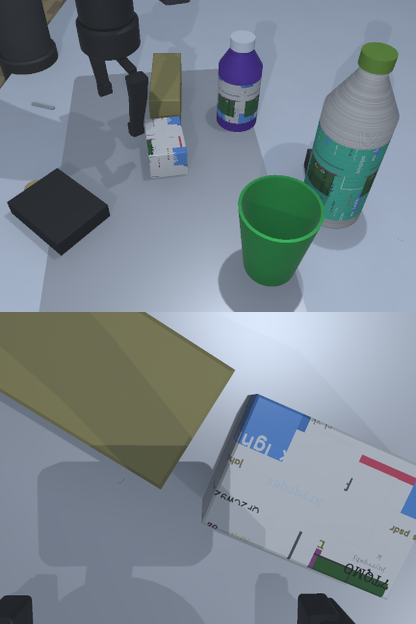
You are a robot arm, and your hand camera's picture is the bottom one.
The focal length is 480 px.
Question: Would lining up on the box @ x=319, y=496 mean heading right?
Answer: yes

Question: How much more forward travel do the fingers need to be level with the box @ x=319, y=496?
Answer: 1.6 centimetres

